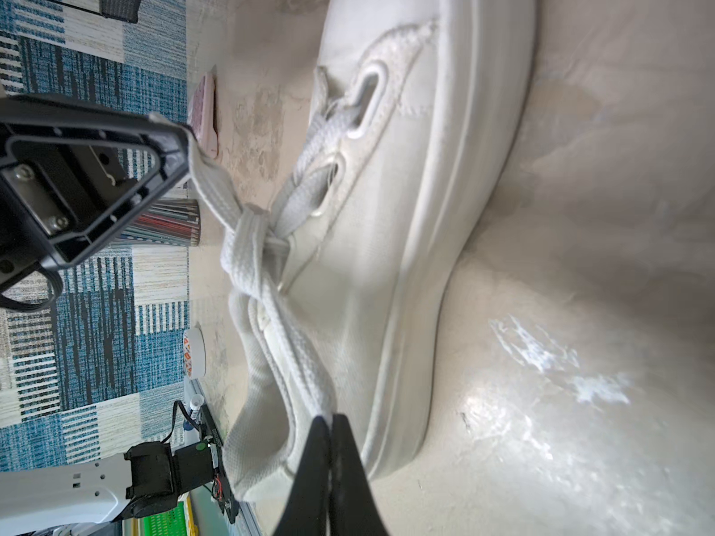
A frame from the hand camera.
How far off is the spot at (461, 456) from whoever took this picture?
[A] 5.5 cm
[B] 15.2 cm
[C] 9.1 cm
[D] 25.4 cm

B

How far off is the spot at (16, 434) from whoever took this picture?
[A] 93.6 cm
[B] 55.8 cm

B

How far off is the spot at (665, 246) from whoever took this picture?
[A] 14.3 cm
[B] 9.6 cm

B

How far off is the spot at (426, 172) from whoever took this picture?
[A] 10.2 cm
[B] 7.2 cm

A

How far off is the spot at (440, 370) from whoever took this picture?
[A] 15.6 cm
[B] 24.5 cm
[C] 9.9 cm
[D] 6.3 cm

A

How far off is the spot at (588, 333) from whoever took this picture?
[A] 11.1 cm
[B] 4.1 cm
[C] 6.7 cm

A

